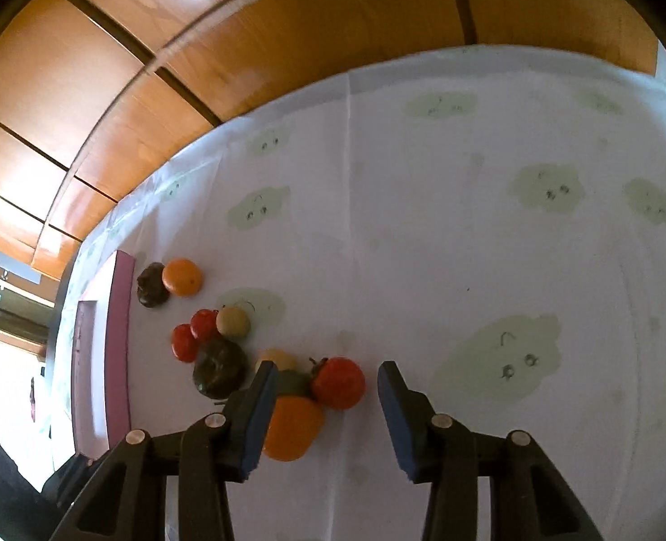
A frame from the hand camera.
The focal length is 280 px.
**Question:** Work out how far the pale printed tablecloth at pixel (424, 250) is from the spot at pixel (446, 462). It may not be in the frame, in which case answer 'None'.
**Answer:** Approx. 0.122 metres

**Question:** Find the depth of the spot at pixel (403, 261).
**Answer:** Approx. 0.161 metres

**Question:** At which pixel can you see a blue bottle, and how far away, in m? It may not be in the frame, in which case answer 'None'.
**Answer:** None

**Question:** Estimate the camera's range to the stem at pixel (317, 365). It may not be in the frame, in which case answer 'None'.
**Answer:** Approx. 0.136 metres

